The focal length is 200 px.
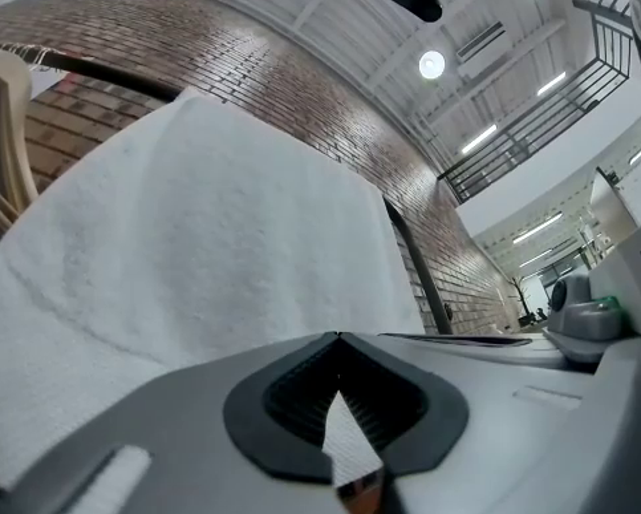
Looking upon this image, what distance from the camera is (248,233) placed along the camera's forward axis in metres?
0.186

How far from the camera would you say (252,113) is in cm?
63.1

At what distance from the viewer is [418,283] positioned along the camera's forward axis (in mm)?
384

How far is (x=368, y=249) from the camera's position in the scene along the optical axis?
0.292 m

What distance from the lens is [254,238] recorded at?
0.612ft

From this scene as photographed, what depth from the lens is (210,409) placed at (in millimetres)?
52

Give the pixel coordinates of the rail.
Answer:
[98,75]
